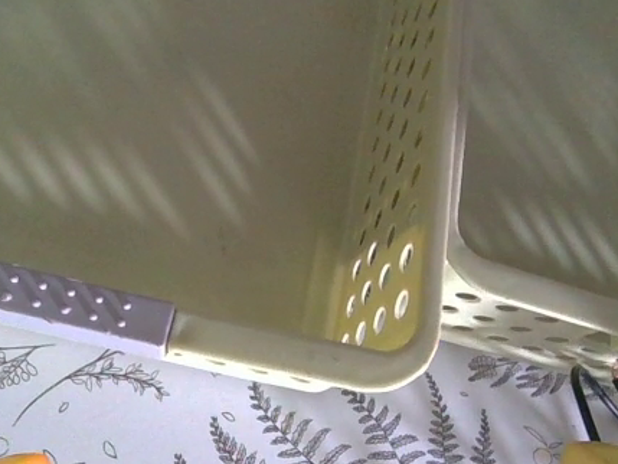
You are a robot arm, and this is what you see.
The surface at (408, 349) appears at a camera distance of 0.137 metres.
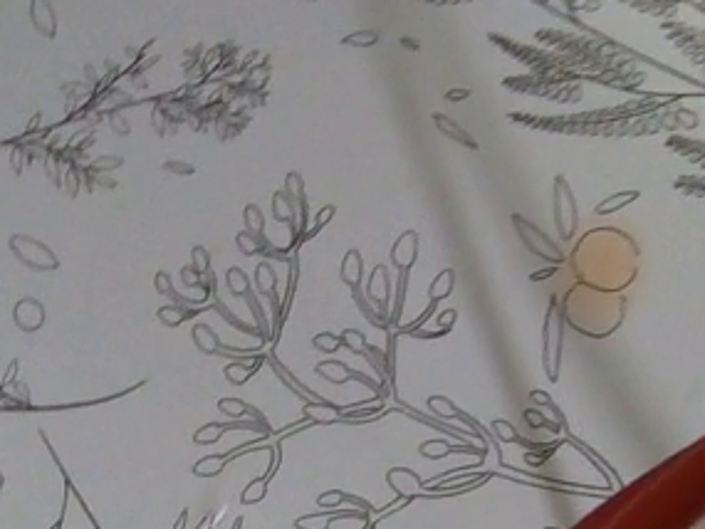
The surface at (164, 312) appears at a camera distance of 0.172 metres.
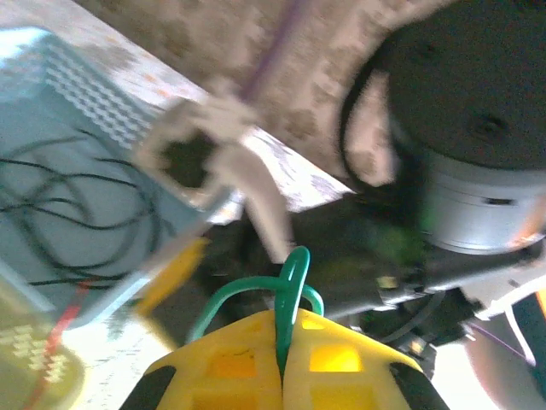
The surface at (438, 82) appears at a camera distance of 0.080 metres.
